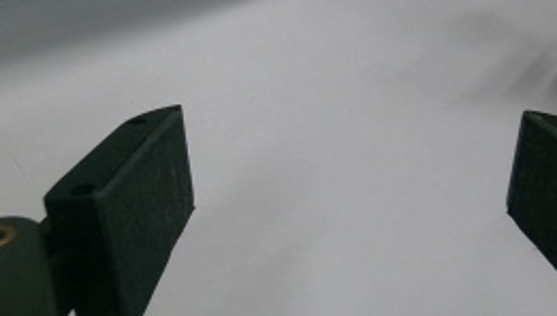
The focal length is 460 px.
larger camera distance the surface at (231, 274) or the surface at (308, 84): The surface at (308, 84).
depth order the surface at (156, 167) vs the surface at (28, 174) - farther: The surface at (28, 174).
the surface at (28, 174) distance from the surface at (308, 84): 0.138 m.
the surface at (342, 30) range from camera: 0.290 m.
